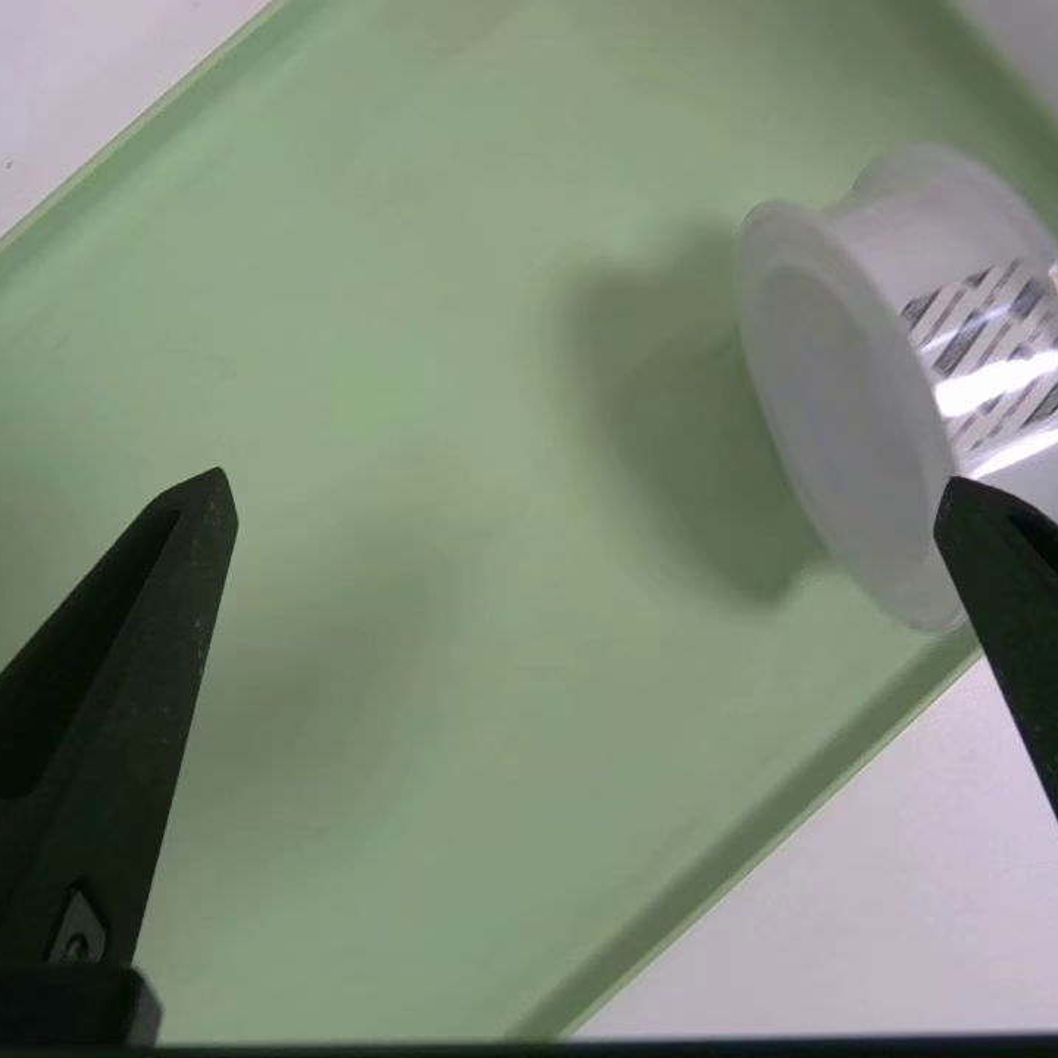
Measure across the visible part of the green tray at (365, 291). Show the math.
Actual size ≈ 27.6 cm
Opposite edges: (137, 122), (780, 834)
Apparent size = √((780 − 137)² + (834 − 122)²) = 959 px
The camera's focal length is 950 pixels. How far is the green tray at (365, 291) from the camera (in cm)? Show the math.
Distance from the camera = focal length × actual size / apparent size = 950 × 27.6 / 959 = 27.3 cm
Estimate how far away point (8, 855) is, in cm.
6.9
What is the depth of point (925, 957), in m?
0.274
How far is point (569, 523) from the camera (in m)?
0.275
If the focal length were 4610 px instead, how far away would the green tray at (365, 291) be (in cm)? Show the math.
Distance from the camera = focal length × actual size / apparent size = 4610 × 27.6 / 959 = 132.7 cm
